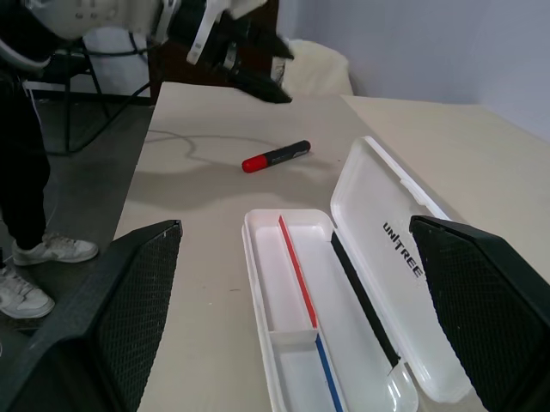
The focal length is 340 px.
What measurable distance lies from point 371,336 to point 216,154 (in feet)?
1.011

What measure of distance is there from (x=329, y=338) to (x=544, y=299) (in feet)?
0.671

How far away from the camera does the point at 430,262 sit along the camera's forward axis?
0.092 meters

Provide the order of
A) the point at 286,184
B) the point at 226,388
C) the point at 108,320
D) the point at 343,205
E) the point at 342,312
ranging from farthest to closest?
the point at 286,184 > the point at 343,205 > the point at 342,312 > the point at 226,388 > the point at 108,320

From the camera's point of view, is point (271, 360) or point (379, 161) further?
point (379, 161)

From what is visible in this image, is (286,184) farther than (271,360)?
Yes

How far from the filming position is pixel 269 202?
392 mm

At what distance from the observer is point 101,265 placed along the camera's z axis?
68mm

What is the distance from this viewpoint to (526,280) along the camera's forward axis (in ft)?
0.211

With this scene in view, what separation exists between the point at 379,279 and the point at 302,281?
2.48 inches

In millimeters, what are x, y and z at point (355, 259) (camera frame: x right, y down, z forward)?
(76, 49, 303)

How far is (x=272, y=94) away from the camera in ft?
1.143

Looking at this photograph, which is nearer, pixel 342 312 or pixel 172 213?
pixel 342 312

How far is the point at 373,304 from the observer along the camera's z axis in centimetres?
27.2

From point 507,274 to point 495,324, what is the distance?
10mm

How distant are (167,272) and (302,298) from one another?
0.658 ft

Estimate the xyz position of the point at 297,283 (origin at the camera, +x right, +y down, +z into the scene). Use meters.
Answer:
(0.023, 0.067, 0.286)

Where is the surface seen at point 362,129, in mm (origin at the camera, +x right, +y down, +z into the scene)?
(171, -140, 627)

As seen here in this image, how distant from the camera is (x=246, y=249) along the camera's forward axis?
0.310 metres

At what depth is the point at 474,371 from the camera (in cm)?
7.2

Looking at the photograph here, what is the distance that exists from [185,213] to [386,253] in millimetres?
200

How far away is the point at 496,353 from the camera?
0.216 ft

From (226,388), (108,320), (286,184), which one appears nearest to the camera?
(108,320)
